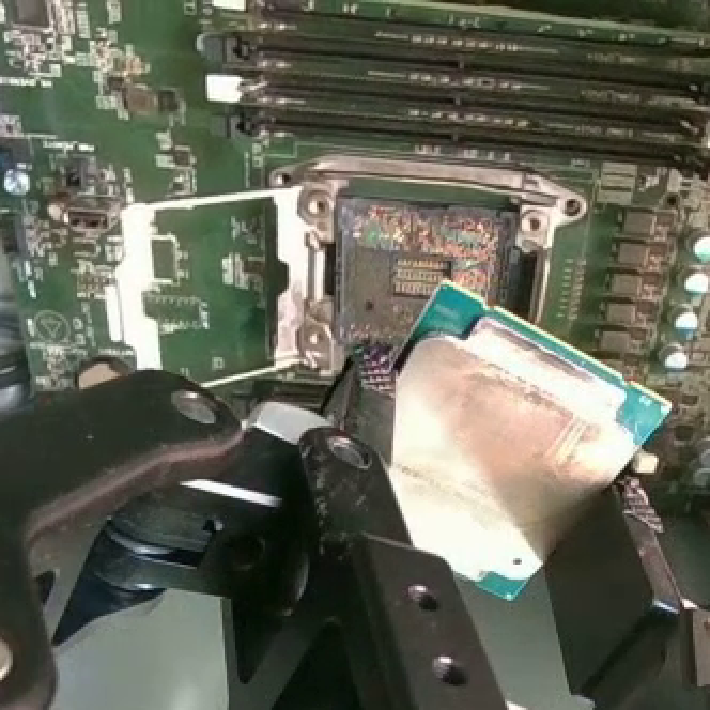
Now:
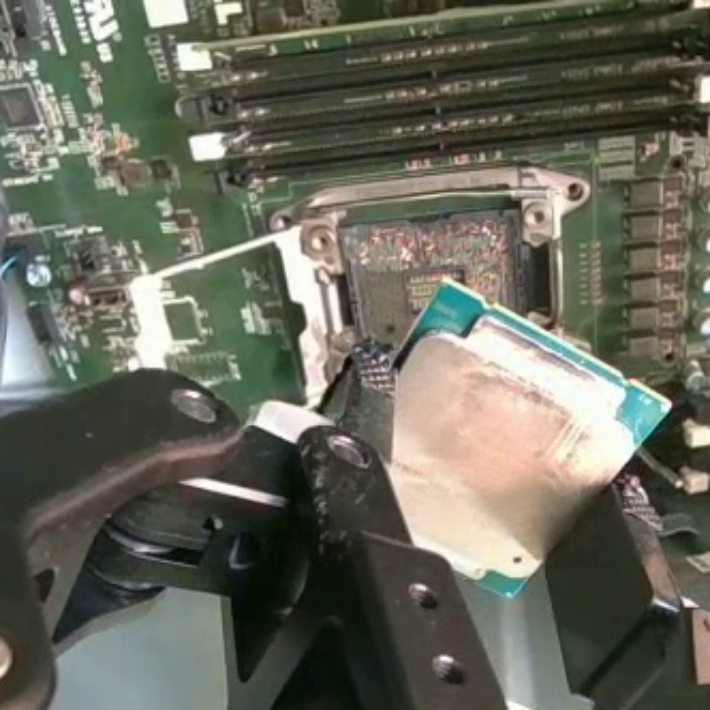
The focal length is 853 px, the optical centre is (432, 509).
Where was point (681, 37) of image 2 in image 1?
[699, 81]
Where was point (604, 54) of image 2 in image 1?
[624, 82]
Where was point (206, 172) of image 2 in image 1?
[216, 113]
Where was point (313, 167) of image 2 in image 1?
[323, 131]
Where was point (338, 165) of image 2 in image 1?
[349, 134]
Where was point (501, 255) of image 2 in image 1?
[491, 254]
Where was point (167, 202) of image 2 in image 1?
[168, 135]
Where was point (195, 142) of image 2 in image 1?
[212, 81]
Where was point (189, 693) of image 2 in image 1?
[108, 636]
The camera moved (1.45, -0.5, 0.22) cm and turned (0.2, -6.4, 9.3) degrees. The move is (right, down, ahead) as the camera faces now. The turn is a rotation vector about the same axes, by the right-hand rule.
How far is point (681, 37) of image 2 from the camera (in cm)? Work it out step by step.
Match in image 1: (699, 81)
Lens distortion: small
With the camera's turn undone = (699, 81) rotated by (-0.2, 6.4, -9.3) degrees = (730, 22)
Shift in x = 730 − 681 = 49 px
Pixels from centre = 730 − 432 = 298 px
Depth = (focal length × move right − pixels from centre × move ahead) / shift = (853 × 1.45 − 298 × 0.22) / 49 = (1236.85 − 65.56) / 49 = 1171.29 / 49 = 23.9 cm
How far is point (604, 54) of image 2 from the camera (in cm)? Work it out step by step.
Match in image 1: (624, 82)
Lens distortion: small
With the camera's turn undone = (624, 82) rotated by (-0.2, 6.4, -9.3) degrees = (652, 40)
Shift in x = 652 − 604 = 48 px
Pixels from centre = 652 − 432 = 220 px
Depth = (focal length × move right − pixels from centre × move ahead) / shift = (853 × 1.45 − 220 × 0.22) / 48 = (1236.85 − 48.4) / 48 = 1188.45 / 48 = 24.8 cm
